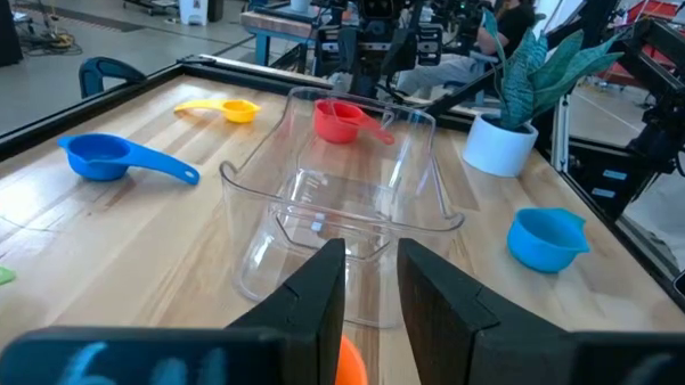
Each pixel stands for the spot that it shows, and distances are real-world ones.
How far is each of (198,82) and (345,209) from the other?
1.544 ft

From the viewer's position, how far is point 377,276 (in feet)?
1.12

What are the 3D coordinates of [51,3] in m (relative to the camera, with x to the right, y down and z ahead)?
(-3.615, -2.348, 4.539)

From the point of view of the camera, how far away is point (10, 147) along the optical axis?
39.9 centimetres

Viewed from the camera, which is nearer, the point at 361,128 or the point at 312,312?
the point at 312,312

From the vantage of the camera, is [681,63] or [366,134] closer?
[366,134]

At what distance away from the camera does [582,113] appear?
359.8 cm

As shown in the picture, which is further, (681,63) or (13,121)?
(13,121)

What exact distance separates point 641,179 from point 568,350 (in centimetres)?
96.1

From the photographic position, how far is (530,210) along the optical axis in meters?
0.41

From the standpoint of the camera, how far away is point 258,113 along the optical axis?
0.64 m

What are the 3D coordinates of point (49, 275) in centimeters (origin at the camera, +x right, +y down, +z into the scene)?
(-22.4, 6.3, 27.9)

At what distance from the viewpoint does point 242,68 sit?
2.586 ft

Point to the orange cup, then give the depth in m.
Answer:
(351,369), 0.207 m

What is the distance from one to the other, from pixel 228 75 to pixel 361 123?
1.124 ft

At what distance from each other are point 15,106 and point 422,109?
281.1cm

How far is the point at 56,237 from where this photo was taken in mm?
312

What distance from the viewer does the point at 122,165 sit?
38.2 cm
